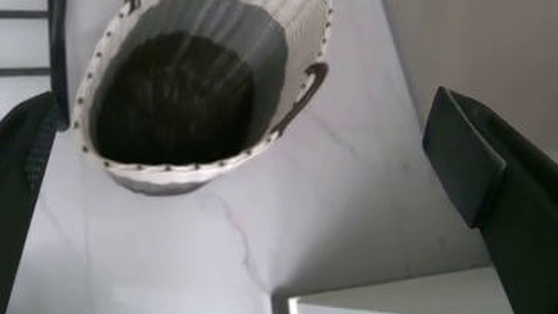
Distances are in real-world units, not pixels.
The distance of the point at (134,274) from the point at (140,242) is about seven centimetres.
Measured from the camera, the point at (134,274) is one hundred eight centimetres away.
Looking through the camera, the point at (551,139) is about one hundred twenty-three centimetres away.
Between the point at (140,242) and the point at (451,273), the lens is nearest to the point at (140,242).
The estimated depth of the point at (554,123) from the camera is one hundred twenty-two centimetres.
